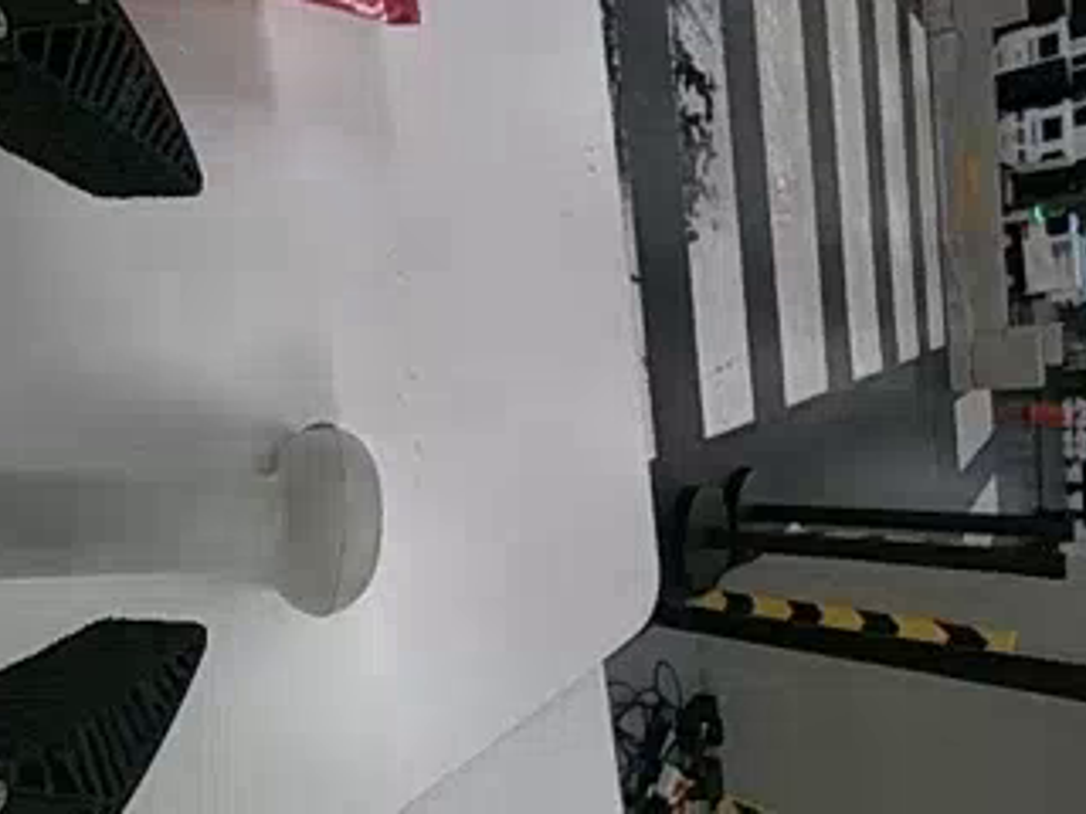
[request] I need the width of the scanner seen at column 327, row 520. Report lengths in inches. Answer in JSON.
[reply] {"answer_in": 1.3}
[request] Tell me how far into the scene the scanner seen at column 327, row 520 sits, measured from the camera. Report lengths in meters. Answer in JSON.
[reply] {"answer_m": 0.231}
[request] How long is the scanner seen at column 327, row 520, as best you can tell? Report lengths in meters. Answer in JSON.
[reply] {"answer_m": 0.065}
